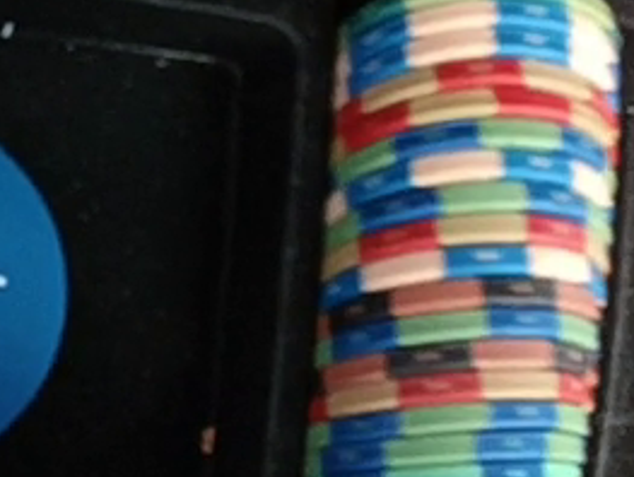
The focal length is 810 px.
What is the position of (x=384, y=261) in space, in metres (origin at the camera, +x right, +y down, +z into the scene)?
(0.008, 0.003, 0.094)

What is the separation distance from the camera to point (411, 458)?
0.09 m

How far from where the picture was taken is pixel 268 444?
0.10 metres

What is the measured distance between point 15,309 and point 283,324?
0.04m

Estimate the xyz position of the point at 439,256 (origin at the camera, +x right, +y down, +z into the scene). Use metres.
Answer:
(0.014, 0.002, 0.092)

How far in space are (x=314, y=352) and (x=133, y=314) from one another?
0.03m

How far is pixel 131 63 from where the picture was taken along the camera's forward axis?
109mm

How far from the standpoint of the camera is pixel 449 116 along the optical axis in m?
0.09

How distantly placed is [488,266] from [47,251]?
0.06 meters

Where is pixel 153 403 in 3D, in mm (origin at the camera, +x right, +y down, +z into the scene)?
(-23, 23, 111)

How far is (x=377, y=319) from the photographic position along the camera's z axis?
0.09 metres

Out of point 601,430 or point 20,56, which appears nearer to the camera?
point 20,56

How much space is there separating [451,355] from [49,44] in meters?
0.07

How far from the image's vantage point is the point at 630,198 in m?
0.15

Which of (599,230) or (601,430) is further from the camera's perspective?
(601,430)

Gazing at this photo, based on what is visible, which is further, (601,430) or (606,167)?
(601,430)

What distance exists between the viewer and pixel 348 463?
0.10m

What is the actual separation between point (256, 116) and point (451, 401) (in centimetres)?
4.6

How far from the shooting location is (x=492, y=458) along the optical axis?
91 mm

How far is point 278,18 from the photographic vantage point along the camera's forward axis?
0.10m
